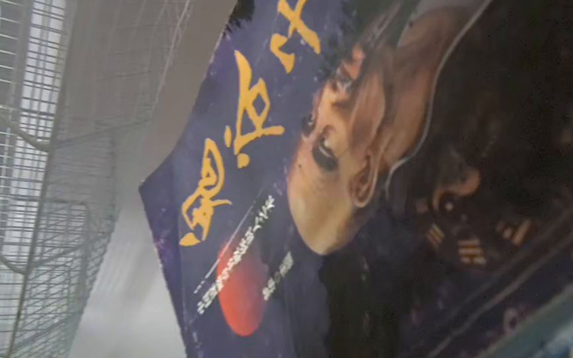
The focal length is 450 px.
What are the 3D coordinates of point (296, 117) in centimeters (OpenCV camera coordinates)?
(0.4, -1.8, 13.6)

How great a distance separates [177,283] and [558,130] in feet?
0.498

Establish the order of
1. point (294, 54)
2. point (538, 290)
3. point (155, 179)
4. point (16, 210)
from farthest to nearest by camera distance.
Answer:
point (16, 210) → point (155, 179) → point (294, 54) → point (538, 290)

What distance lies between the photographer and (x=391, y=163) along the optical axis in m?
0.106

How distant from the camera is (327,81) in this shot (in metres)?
0.125

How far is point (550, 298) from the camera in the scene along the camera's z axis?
7.8 cm

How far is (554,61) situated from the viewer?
77 mm

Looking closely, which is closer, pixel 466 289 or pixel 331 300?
pixel 466 289

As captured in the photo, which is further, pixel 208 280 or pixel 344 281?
pixel 208 280

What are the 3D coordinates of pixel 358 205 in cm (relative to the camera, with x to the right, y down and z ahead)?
(1.9, 0.6, 11.4)

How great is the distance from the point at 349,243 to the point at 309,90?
0.044 m

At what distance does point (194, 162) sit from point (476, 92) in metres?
0.123

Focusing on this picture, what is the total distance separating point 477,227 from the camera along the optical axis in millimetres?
89

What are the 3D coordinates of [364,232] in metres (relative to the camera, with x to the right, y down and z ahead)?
(0.020, 0.012, 0.112)

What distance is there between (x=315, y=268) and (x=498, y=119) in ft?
0.204

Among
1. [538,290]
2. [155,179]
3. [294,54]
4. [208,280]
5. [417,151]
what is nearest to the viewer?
[538,290]

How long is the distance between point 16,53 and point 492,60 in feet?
1.201

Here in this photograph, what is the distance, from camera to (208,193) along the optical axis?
174 millimetres

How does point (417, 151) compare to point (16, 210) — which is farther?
point (16, 210)

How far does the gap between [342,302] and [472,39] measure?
0.068m

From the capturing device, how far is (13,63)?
35.4cm

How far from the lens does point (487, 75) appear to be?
0.287 feet

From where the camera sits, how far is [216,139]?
0.172m
